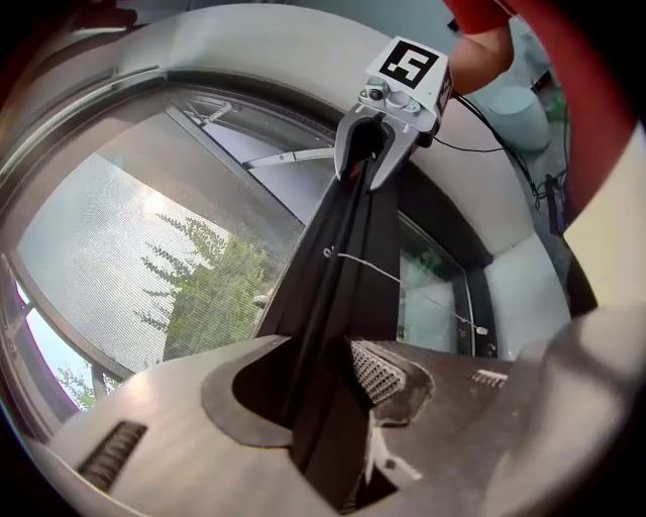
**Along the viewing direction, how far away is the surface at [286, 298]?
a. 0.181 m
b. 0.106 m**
b

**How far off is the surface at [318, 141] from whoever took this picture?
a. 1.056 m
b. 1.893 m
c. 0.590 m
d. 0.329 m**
d

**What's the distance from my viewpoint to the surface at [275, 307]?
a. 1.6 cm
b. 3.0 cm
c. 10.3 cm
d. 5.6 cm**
c

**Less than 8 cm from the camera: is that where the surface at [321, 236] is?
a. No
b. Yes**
a

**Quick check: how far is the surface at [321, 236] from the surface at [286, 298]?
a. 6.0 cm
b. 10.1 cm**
a

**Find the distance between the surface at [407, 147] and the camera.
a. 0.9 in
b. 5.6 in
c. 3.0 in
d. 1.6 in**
b

